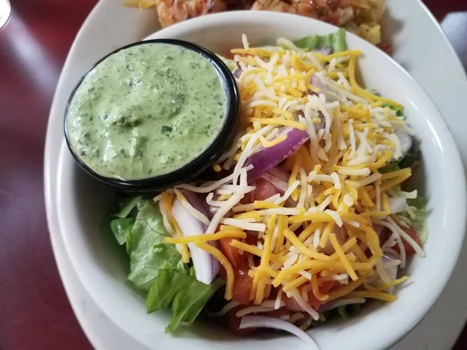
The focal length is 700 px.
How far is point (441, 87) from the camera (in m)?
0.367
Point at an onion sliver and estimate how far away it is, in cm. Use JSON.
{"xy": [197, 253], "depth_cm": 27.3}
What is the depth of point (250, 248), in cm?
26.7
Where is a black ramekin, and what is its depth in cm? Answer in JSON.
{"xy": [201, 159], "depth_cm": 27.7}
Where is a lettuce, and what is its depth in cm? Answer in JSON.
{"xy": [159, 264], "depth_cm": 28.6}
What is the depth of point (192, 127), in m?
0.285
